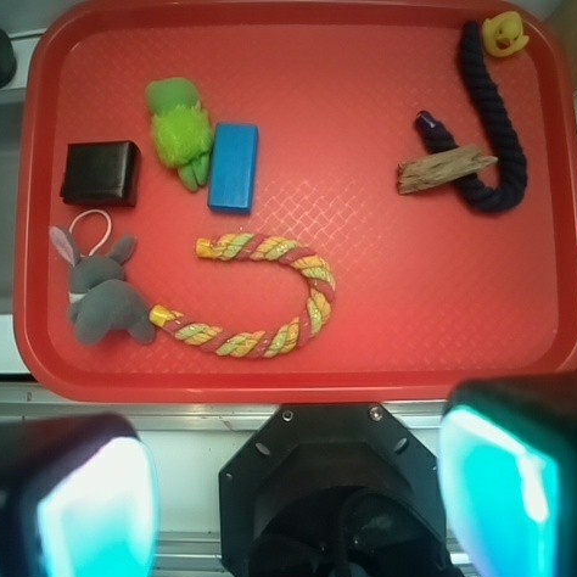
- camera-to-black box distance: 261 millimeters
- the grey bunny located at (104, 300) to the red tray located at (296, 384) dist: 132 millimeters
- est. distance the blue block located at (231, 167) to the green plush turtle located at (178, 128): 42 millimeters
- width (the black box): 49 millimeters
